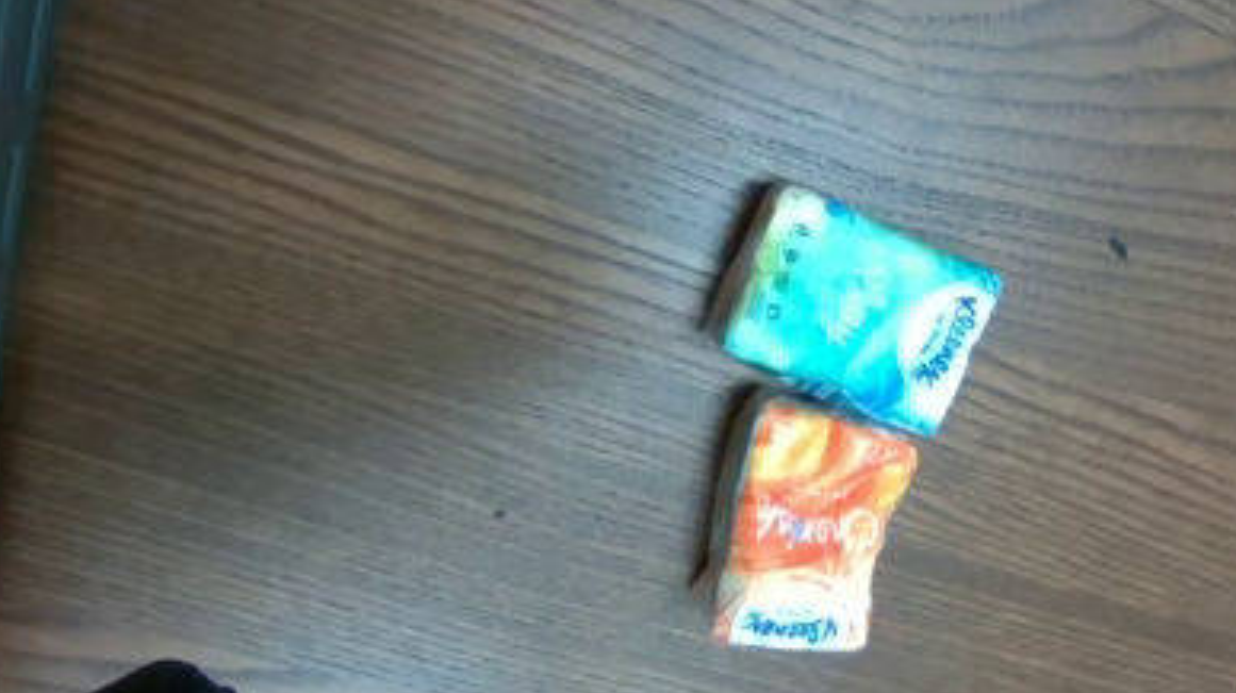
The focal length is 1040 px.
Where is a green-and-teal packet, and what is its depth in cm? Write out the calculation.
Pixel: (857, 308)
Edges: (734, 258), (965, 361)
Size in pixels = sqrt((965 - 734)**2 + (361 - 258)**2) = 253 px
True size ~ 7.5 cm
Depth = focal length * true size / size in pixels = 1040 * 7.5 / 253 = 30.8 cm
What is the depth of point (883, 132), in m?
0.322
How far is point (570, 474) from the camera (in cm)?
32.4
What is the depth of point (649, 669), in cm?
34.2
